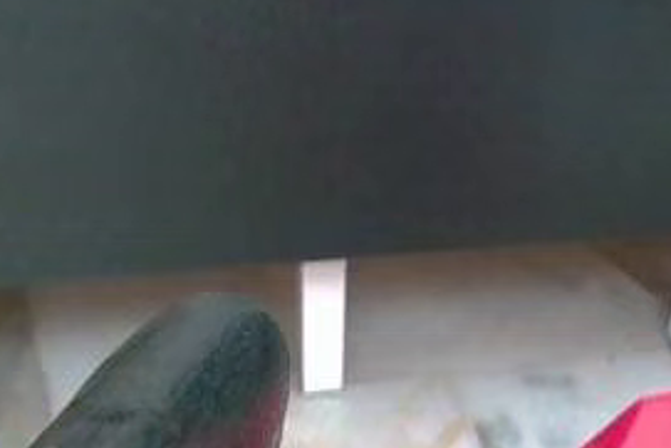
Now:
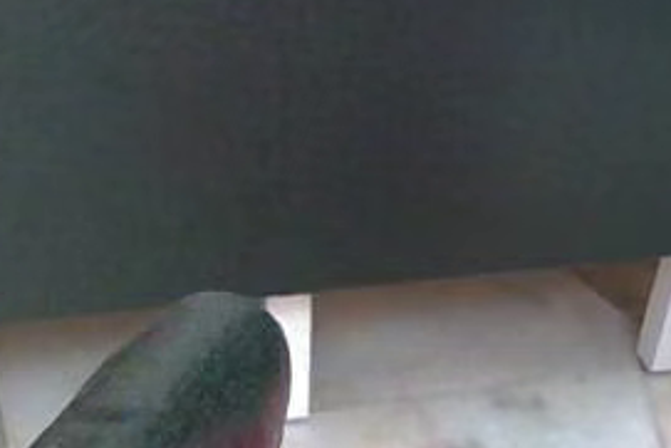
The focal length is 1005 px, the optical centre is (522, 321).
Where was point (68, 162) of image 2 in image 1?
[112, 123]
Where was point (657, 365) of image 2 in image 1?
out of view
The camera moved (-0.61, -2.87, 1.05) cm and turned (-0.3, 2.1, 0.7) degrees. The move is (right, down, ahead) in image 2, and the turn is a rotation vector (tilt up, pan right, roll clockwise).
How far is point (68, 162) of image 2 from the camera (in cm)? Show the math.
Same point in image 1: (112, 123)
Lens distortion: small
Without the rotation = (112, 123) rotated by (0.3, -2.1, -0.7) degrees = (65, 120)
Disparity in y = 120 − 162 = -42 px
Pixels from centre = 120 − 321 = -201 px
Depth = (focal length × move down − pixels from centre × move ahead) / disparity = (1005 × (-2.87) − (-201) × 1.05) / (-42) = (-2884.35 − (-211.05)) / (-42) = -2673.3 / (-42) = 63.7 cm
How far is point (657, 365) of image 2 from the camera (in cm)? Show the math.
Same point in image 1: out of view, so can't triangulate
Estimated depth ≈ 109.7 cm
